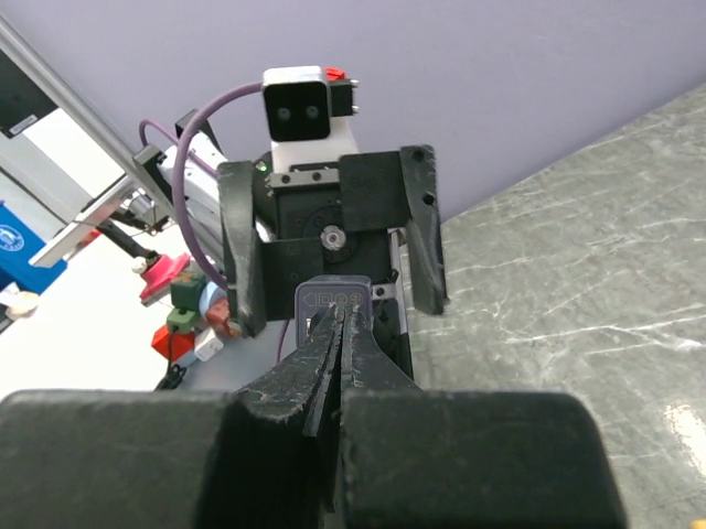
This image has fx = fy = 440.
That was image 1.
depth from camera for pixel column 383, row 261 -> about 0.292 m
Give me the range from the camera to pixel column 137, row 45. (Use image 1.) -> about 0.627 m
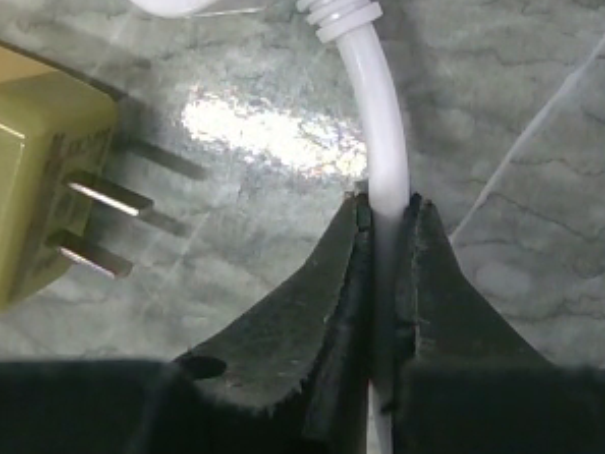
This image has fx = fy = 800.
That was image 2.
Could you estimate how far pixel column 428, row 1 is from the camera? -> about 0.138 m
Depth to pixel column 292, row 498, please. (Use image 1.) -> about 0.061 m
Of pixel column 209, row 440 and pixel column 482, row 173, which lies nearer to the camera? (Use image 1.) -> pixel column 209, row 440
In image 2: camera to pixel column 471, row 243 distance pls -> about 0.150 m
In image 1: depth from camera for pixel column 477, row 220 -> about 0.699 m
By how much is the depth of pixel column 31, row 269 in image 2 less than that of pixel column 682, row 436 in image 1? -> 0.168 m
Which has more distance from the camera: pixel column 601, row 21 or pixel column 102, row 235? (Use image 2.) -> pixel column 102, row 235
